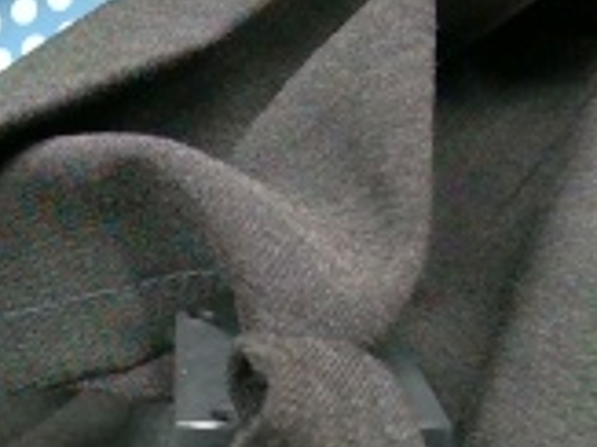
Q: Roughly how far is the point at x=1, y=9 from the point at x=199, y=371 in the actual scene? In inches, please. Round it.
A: approx. 10 in
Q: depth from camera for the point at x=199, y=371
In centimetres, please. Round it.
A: approx. 9 cm
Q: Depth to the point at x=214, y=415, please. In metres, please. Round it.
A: approx. 0.08 m
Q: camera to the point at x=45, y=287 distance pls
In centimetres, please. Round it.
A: approx. 13 cm
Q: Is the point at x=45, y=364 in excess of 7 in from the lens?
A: no
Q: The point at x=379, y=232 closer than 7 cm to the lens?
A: no
